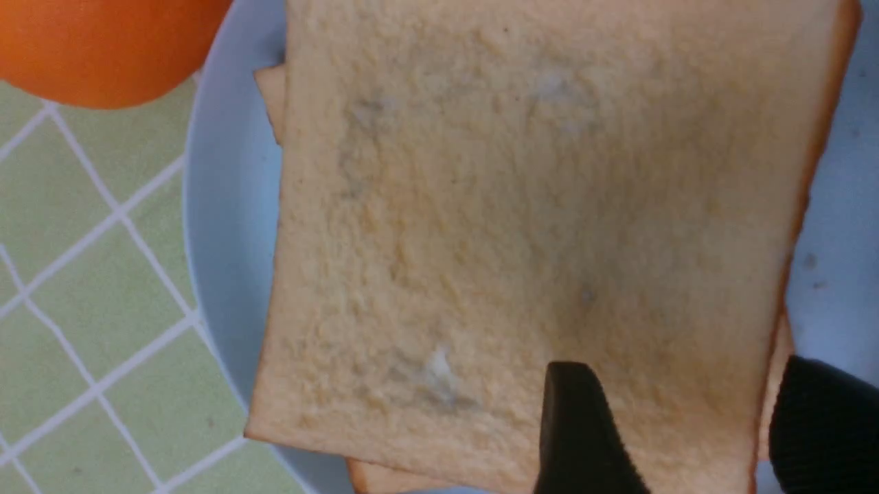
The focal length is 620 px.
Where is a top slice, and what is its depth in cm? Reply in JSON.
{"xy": [481, 205], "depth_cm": 13.4}
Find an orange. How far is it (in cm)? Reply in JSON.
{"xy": [103, 41], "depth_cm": 15.0}
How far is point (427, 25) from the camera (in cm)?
13.3
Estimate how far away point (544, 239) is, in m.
0.13
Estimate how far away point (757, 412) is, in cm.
12.5
